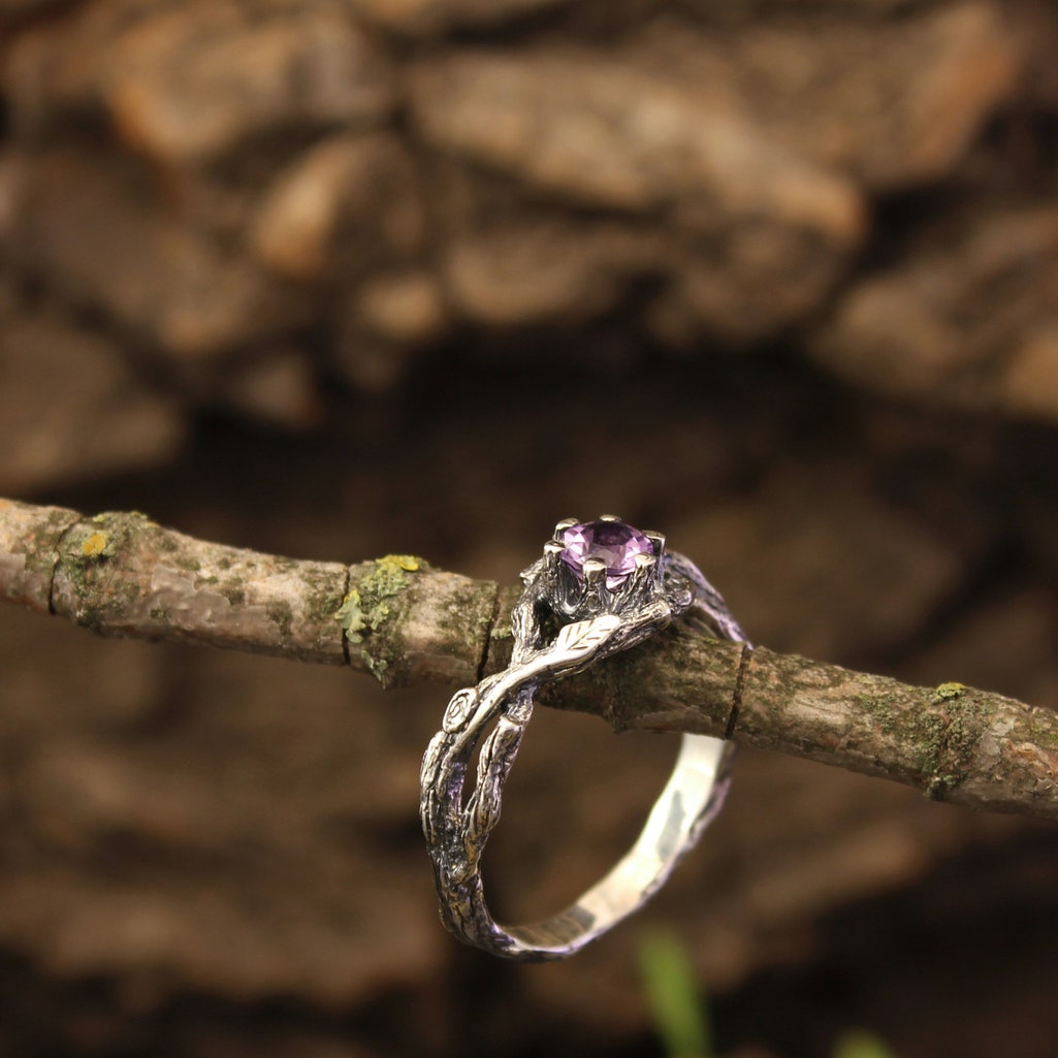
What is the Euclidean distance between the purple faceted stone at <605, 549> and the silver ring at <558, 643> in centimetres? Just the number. 0.6
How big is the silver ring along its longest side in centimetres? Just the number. 2.3
